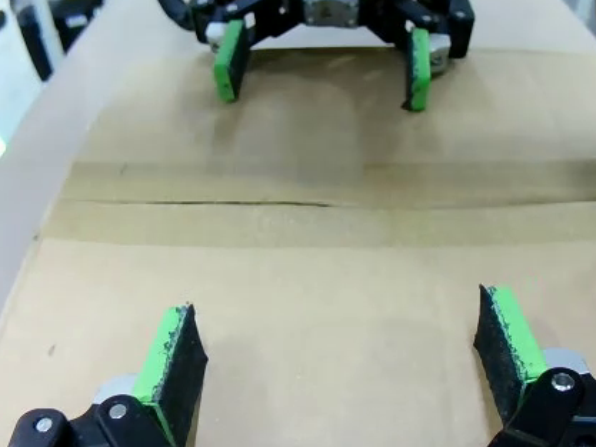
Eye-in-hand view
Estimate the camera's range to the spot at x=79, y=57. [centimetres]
51.5
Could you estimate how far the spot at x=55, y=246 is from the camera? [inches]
12.1
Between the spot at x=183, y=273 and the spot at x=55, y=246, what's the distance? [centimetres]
9.4
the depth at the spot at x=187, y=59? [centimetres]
46.0
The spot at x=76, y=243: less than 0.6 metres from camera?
Yep
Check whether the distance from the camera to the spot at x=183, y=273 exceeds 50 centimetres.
Nope
